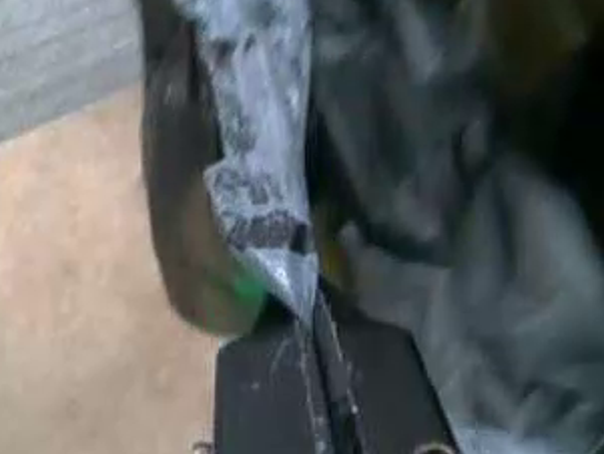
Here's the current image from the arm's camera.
point (97, 89) compared to point (1, 288), nearer ... point (1, 288)
deeper object, point (3, 19) vs point (137, 400) ... point (3, 19)
point (131, 250) observed depth (centimeters) ... 77
